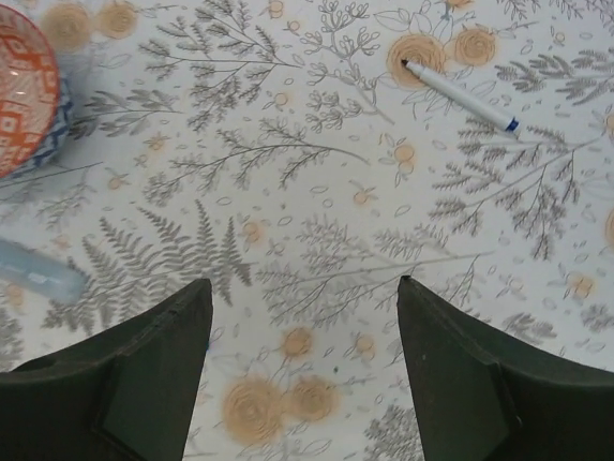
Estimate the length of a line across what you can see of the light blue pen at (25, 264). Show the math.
True size ≈ 2.5 cm
Edges: (18, 283), (32, 250)
Size in the image = √((32 − 18)² + (283 − 250)²) = 36 px
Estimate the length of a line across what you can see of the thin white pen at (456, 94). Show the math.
True size ≈ 8.9 cm
Edges: (400, 62), (518, 129)
Size in the image = √((518 − 400)² + (129 − 62)²) = 136 px
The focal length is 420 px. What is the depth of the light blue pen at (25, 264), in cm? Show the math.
Distance = focal length × true size / size in the image = 420 × 2.5 / 36 = 29.2 cm
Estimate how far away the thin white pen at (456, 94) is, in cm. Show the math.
Distance = focal length × true size / size in the image = 420 × 8.9 / 136 = 27.5 cm
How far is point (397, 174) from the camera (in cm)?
28.5
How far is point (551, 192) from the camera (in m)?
0.275
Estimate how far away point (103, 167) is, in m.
0.304
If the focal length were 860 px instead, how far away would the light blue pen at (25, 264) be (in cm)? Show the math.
Distance = focal length × true size / size in the image = 860 × 2.5 / 36 = 59.7 cm
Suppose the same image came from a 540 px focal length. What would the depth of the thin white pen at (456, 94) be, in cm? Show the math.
Distance = focal length × true size / size in the image = 540 × 8.9 / 136 = 35.3 cm
